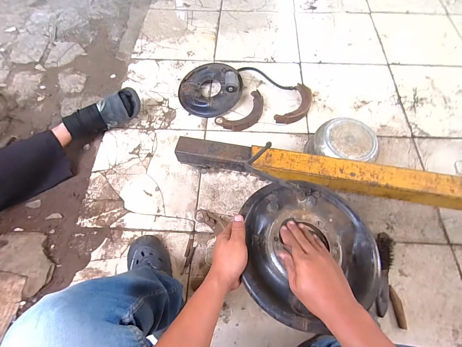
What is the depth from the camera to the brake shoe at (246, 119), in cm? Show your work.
Edge pixels: (215, 123), (259, 92)
Actual size across the line of sight ~ 22.1 cm
Apparent size = sqrt((259 - 215)**2 + (123 - 92)**2) = 54 px
Focal length ~ 240 px
Depth = focal length * actual size / apparent size = 240 * 22.1 / 54 = 98.2 cm
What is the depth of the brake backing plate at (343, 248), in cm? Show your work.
Edge pixels: (309, 182), (309, 333)
Actual size across the line of sight ~ 27.9 cm
Apparent size = 333 - 182 = 151 px
Depth = focal length * actual size / apparent size = 240 * 27.9 / 151 = 44.3 cm
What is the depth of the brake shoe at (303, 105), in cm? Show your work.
Edge pixels: (304, 84), (276, 123)
Actual size across the line of sight ~ 19.3 cm
Apparent size = sqrt((304 - 276)**2 + (123 - 84)**2) = 48 px
Depth = focal length * actual size / apparent size = 240 * 19.3 / 48 = 96.5 cm
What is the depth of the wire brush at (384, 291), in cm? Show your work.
Edge pixels: (383, 232), (383, 316)
Actual size across the line of sight ~ 25.0 cm
Apparent size = 316 - 232 = 84 px
Depth = focal length * actual size / apparent size = 240 * 25.0 / 84 = 71.4 cm
